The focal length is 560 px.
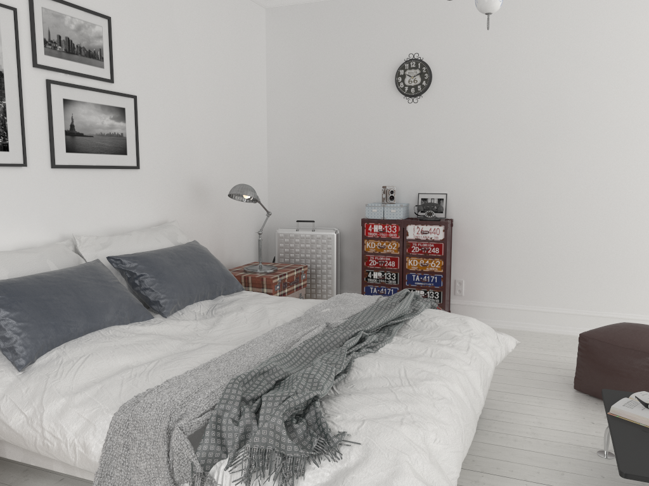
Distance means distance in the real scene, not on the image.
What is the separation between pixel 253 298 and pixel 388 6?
3.00 meters

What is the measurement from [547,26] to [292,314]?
3.18 m

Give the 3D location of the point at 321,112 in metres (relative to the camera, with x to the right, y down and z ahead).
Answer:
(-0.03, -1.22, 5.26)

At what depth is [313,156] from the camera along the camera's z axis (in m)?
5.34

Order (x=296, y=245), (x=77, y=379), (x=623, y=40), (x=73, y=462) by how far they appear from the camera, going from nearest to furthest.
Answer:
(x=73, y=462) < (x=77, y=379) < (x=623, y=40) < (x=296, y=245)

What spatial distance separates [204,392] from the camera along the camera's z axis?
1969 millimetres

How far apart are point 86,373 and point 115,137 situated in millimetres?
1843

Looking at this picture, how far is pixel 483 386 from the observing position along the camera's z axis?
2.54 meters

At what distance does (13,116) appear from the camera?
2914 millimetres

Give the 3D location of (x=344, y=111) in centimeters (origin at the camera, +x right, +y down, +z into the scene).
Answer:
(18, -121, 517)

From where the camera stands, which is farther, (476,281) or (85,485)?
(476,281)

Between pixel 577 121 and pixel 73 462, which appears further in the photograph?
pixel 577 121

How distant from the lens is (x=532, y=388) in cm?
349

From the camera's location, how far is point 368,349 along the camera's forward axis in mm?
2507

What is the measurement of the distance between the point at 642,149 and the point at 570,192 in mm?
597

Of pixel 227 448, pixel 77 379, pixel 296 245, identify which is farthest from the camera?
pixel 296 245

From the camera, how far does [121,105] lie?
3632mm

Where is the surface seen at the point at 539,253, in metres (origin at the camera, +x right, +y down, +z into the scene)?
(1.79, 0.09, 4.68)

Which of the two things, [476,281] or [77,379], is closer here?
[77,379]

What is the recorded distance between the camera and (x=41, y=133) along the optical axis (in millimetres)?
3085

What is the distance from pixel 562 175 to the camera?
4.55 m

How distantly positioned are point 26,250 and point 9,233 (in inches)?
7.6

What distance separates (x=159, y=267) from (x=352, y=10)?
313 cm
